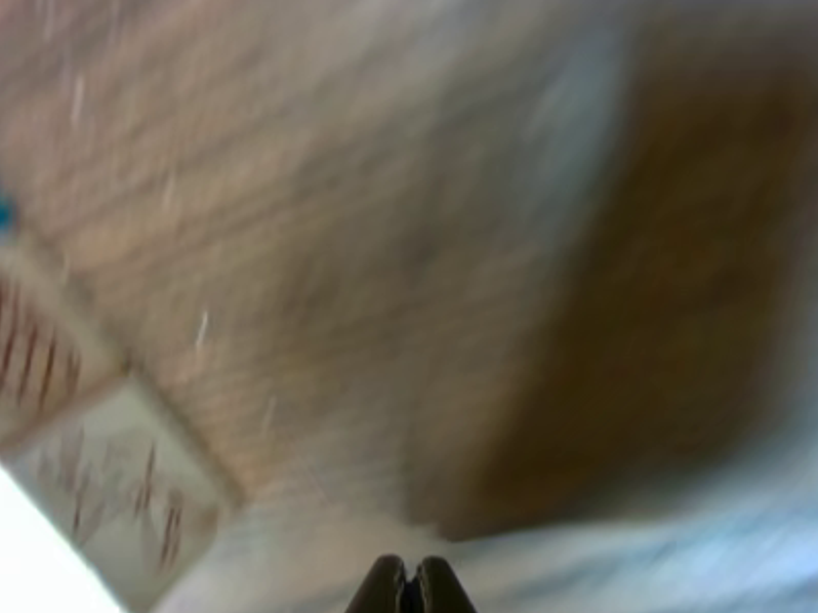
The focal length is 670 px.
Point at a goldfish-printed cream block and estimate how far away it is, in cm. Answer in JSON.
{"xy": [134, 495], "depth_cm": 10.2}
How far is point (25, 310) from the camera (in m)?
0.102
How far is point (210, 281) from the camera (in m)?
0.101
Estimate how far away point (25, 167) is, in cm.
10.4
